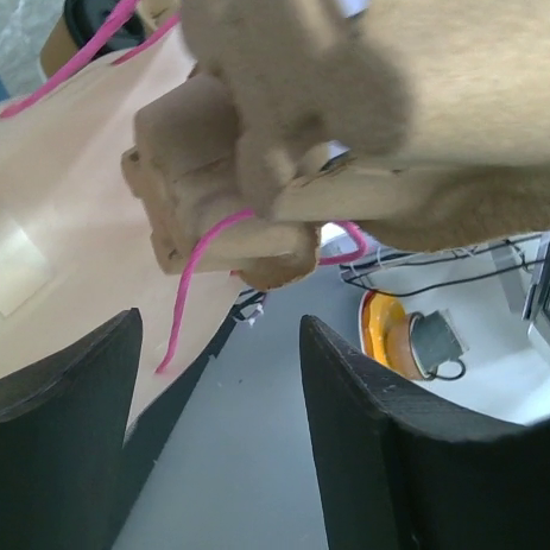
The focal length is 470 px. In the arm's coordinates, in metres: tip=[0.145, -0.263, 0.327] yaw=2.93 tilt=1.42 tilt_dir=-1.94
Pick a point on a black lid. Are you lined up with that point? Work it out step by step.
Black lid: pixel (89, 6)
Spot straight below the gripper: (218, 323)
Gap right in the image ≈ 0.003 m
Gap up in the image ≈ 0.367 m
Image right, in the arm's axes = (cos(yaw), sin(yaw)) = (cos(2.93), sin(2.93)) = (-0.978, 0.210)
Image up, in the arm's axes = (-sin(yaw), cos(yaw)) = (-0.210, -0.978)
Move = gap right × image right + gap up × image up = 0.003 × (-0.978, 0.210) + 0.367 × (-0.210, -0.978) = (-0.080, -0.358) m
New position = tip + move = (0.145, -0.263) + (-0.080, -0.358) = (0.065, -0.621) m
Distance to move = √((-0.080)² + (-0.358)²) = 0.367 m
Lined up (within 0.02 m)? 0.367 ≥ 0.02, so no
